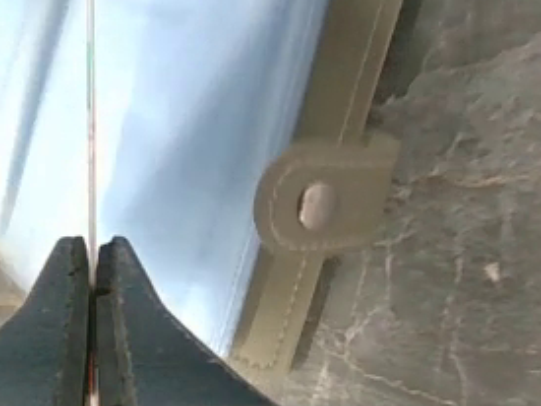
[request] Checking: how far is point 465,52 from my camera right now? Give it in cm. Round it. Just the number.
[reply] 19
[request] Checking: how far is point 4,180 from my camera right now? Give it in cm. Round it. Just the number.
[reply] 20
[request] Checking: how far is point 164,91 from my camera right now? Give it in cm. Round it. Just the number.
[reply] 18
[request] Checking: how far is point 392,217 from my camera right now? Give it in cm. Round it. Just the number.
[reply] 20
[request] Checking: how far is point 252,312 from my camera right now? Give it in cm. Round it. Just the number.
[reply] 21
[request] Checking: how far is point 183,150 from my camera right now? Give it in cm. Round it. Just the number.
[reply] 19
